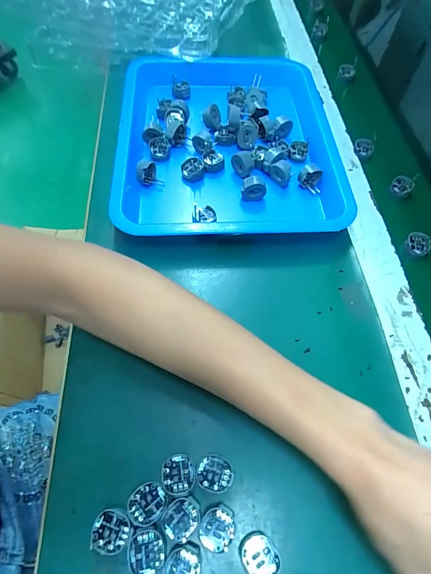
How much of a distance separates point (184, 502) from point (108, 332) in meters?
0.136

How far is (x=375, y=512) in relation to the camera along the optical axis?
17.6 cm

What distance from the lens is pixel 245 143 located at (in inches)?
17.24

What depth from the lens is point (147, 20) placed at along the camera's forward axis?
20.98 inches

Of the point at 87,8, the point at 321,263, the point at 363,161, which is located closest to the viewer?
the point at 321,263

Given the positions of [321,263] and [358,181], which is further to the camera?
[358,181]

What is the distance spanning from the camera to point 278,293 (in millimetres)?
331

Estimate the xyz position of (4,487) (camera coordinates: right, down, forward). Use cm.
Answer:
(-25.6, 24.5, 37.9)

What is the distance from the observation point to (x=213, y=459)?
0.791 feet

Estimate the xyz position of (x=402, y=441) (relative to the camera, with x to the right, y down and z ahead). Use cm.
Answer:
(12.1, 10.0, 19.9)

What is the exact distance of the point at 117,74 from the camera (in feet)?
1.861

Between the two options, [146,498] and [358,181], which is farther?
[358,181]

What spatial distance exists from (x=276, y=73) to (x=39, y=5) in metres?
0.388

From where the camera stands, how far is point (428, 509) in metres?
0.163

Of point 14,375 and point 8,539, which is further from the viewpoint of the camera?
point 14,375

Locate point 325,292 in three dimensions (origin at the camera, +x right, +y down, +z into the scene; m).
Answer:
(0.112, 0.006, 0.327)

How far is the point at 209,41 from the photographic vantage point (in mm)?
516

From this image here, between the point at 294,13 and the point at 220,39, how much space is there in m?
0.223

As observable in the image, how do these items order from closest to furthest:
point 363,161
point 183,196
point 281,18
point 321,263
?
point 321,263, point 183,196, point 363,161, point 281,18

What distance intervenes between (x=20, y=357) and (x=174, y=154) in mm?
755

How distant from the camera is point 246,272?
34.6 cm

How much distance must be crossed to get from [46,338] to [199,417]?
38.31 inches

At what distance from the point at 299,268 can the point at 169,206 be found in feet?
0.573
